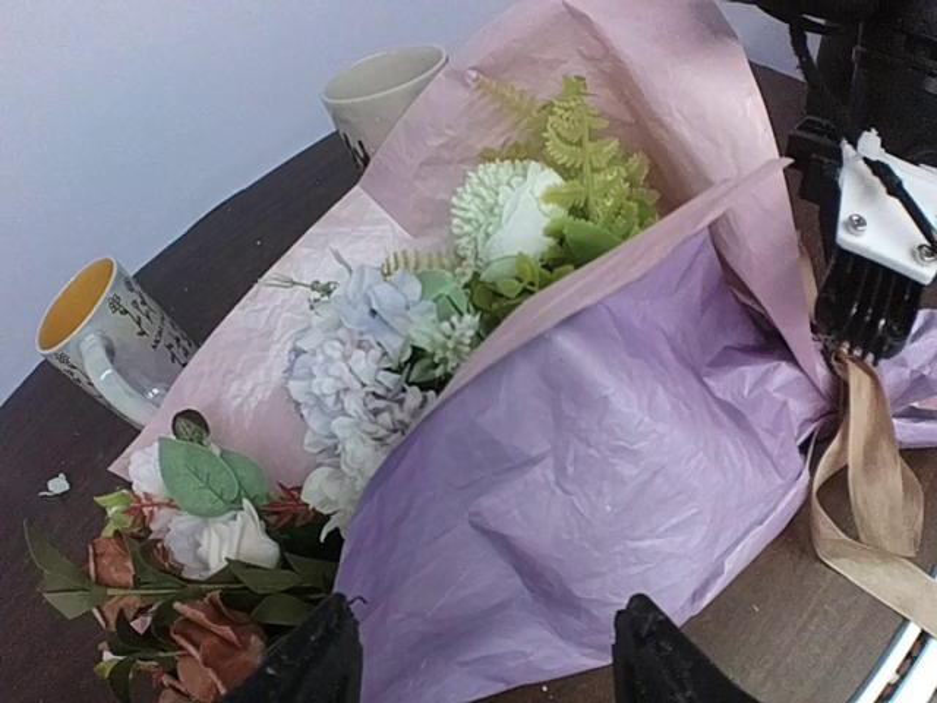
Quick one: the cream mug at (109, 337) relative to the gripper fingertips, in mm, axes x right, y up, z backward? -244, 72, -166
Relative to the gripper's fingertips, what are the x, y and z of the small pale scrap? Camera axes x right, y up, z backward; units mm. -382, -53, -227
